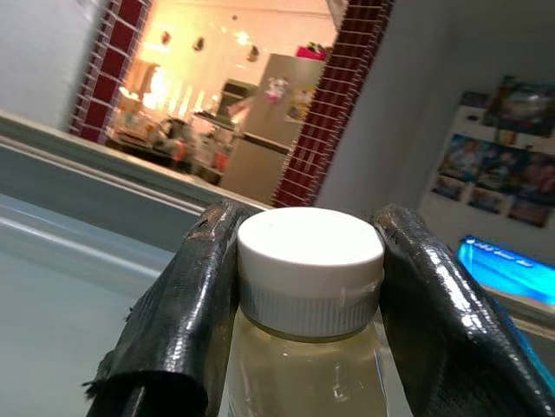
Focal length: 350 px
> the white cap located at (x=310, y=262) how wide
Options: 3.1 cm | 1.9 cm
3.1 cm
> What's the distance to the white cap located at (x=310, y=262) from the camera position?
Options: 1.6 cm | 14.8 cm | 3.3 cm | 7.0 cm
7.0 cm
